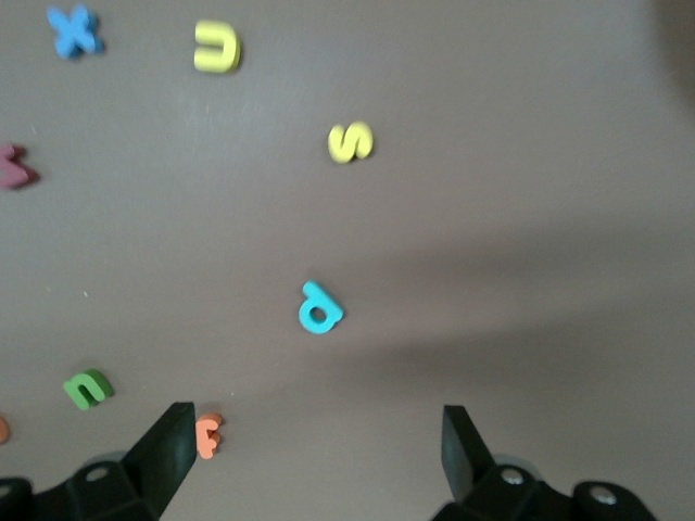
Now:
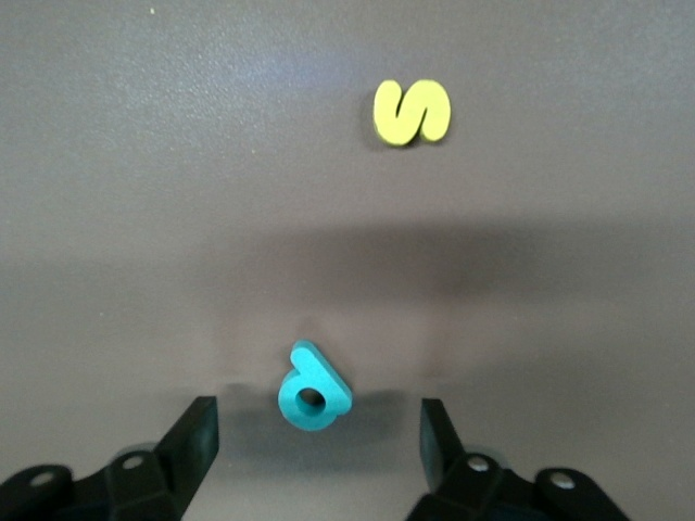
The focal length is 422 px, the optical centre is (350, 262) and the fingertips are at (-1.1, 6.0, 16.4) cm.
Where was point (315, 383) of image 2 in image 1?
[320, 303]
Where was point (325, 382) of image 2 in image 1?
[326, 303]
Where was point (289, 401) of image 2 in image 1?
[305, 315]
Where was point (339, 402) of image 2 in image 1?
[335, 313]
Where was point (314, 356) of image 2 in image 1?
[318, 288]
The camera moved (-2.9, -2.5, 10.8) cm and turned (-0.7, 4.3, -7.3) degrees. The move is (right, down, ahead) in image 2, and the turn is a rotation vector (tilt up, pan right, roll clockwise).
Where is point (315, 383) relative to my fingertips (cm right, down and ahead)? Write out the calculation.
Match in image 1: (320, 303)
Lens distortion: small
With the camera's turn undone = (320, 303) rotated by (0.7, -4.3, 7.3) degrees = (283, 292)
Shift in y = 292 − 383 = -91 px
Pixels from centre = 292 − 262 = 30 px
Depth = (focal length × move down − pixels from centre × move ahead) / shift = (422 × (-2.5) − 30 × 10.8) / (-91) = (-1055 − 324) / (-91) = -1379 / (-91) = 15.2 cm
Right of the camera = (x − centre x) × depth / focal length = (315 − 350) × 15.2 / 422 = -1.3 cm
Down from the camera = (y − centre y) × depth / focal length = (383 − 262) × 15.2 / 422 = 4.4 cm
From the fingertips = (right, down, depth) − fingertips = (-1.3, 4.4, 15.2) − (-1.1, 6.0, 16.4) = (-0.2, -1.6, -1.2) cm
Would the fingertips close on that exact spot? maybe
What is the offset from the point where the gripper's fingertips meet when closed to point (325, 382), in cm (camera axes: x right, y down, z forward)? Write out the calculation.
Match in image 1: (326, 303)
Lens distortion: small
With the camera's turn undone = (326, 303) rotated by (0.7, -4.3, 7.3) degrees = (289, 293)
Shift in y = 293 − 382 = -89 px
Pixels from centre = 293 − 262 = 31 px
Depth = (focal length × move down − pixels from centre × move ahead) / shift = (422 × (-2.5) − 31 × 10.8) / (-89) = (-1055 − 334.8) / (-89) = -1389.8 / (-89) = 15.6 cm
Right of the camera = (x − centre x) × depth / focal length = (325 − 350) × 15.6 / 422 = -0.9 cm
Down from the camera = (y − centre y) × depth / focal length = (382 − 262) × 15.6 / 422 = 4.4 cm
From the fingertips = (right, down, depth) − fingertips = (-0.9, 4.4, 15.6) − (-1.1, 6.0, 16.4) = (0.2, -1.6, -0.8) cm
Would the fingertips close on that exact spot? maybe
